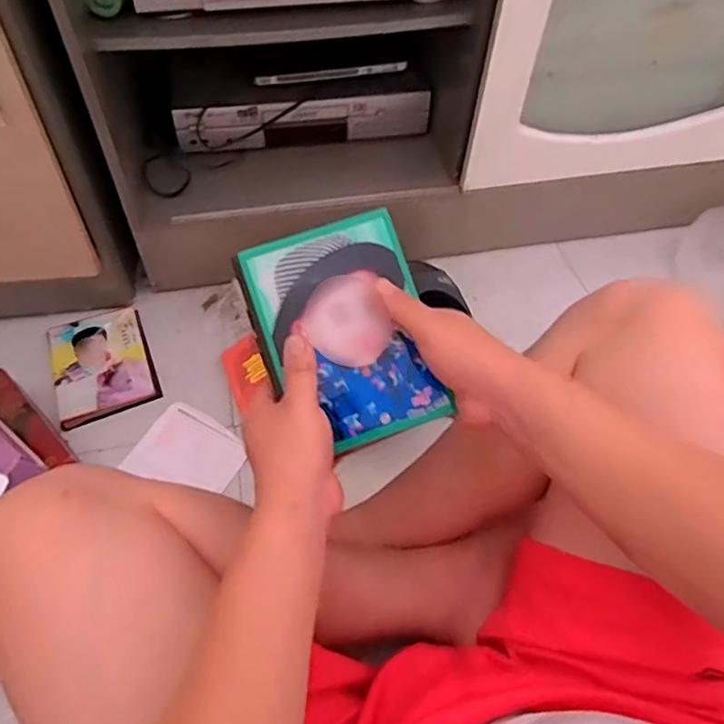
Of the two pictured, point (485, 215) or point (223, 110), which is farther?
point (485, 215)

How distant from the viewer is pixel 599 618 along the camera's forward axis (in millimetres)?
465

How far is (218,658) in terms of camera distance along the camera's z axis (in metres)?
0.331

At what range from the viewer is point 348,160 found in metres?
0.965

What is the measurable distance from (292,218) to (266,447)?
1.776ft

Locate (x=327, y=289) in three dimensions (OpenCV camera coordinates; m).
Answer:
(-0.029, -0.060, 0.463)

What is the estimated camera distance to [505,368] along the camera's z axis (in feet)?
1.364

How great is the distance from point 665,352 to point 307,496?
0.317 meters

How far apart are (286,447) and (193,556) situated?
0.124m

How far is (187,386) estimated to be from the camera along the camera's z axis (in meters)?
0.812

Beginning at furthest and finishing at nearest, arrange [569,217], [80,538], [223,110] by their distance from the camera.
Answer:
1. [569,217]
2. [223,110]
3. [80,538]

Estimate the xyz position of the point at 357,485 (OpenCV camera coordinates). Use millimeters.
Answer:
(-8, 154, 733)

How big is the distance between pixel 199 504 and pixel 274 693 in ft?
0.571

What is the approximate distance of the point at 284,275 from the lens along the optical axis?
18.16 inches

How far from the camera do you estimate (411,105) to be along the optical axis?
0.934 meters

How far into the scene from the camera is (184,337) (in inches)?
34.24

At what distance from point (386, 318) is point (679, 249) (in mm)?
777

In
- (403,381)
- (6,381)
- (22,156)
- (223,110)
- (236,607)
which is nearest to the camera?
(236,607)

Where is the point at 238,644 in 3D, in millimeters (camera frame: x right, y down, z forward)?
(-71, 161, 335)

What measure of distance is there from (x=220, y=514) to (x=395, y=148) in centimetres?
70.7

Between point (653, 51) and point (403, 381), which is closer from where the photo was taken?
point (403, 381)

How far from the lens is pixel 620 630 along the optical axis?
1.497 feet
